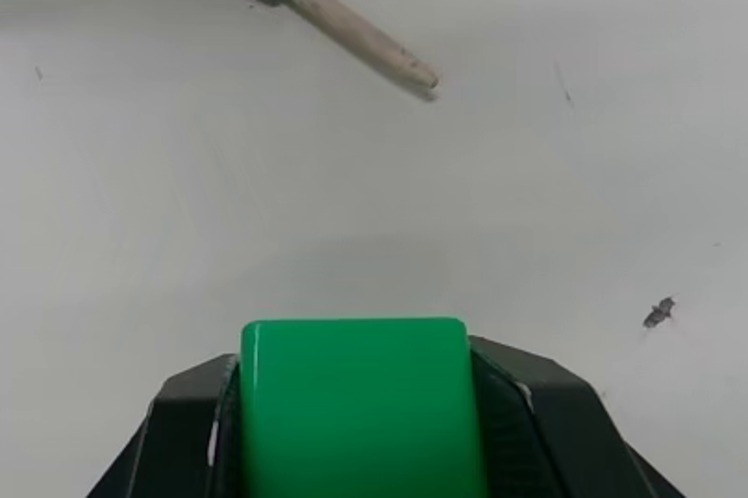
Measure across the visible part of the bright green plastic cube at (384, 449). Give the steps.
Actual size ≈ 2.6 cm
Edges: (246, 457), (481, 445)
Size in the image = √((481 − 246)² + (457 − 445)²) = 235 px
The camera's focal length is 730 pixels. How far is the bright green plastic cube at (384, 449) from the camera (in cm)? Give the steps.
Depth = focal length × actual size / size in the image = 730 × 2.6 / 235 = 8.1 cm
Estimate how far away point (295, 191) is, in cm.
13.1
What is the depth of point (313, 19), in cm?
14.8
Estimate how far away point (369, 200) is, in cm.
13.1
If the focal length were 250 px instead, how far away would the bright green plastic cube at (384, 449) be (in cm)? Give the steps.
Depth = focal length × actual size / size in the image = 250 × 2.6 / 235 = 2.8 cm
